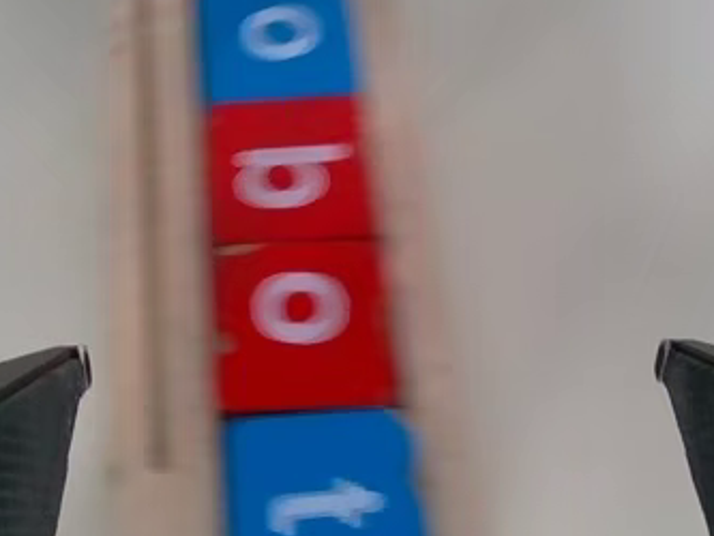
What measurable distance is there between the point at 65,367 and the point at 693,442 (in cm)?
7.3

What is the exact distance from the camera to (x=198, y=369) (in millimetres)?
139

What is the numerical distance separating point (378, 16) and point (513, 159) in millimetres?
44

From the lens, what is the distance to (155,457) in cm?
13.4

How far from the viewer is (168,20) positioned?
0.572 ft

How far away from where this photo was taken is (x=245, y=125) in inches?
6.35

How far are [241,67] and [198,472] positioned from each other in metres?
0.080

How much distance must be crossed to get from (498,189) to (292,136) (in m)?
0.041

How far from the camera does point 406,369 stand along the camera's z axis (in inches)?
5.64

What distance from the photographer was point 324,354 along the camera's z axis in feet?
0.459

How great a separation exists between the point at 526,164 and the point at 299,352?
6.2cm

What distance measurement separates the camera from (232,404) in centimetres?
13.6

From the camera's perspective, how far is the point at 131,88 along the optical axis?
0.169 meters

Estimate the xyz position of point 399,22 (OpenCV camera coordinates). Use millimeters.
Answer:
(9, -52, 182)

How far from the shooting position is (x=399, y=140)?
16.9cm

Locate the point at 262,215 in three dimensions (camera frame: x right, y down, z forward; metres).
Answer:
(-0.017, -0.009, 0.152)

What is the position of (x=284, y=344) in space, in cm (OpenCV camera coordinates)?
(-1.2, 1.3, 14.1)

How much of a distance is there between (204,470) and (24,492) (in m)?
0.053
